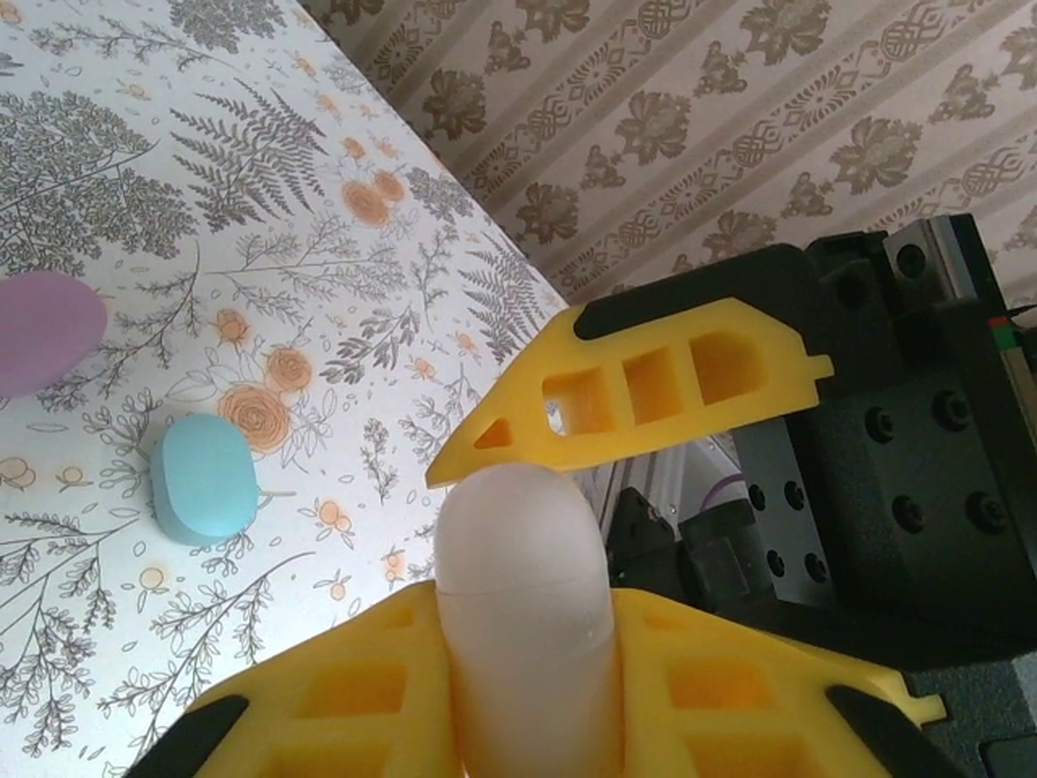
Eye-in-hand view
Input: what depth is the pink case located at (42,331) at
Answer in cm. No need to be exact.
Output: 26 cm
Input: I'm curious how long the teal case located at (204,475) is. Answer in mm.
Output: 60 mm
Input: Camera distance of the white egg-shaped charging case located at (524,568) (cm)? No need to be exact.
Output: 7 cm
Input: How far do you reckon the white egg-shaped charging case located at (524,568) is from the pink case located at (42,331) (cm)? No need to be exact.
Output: 28 cm
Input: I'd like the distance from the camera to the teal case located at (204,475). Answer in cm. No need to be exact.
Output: 28 cm
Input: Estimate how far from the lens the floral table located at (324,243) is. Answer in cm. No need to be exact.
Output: 44 cm
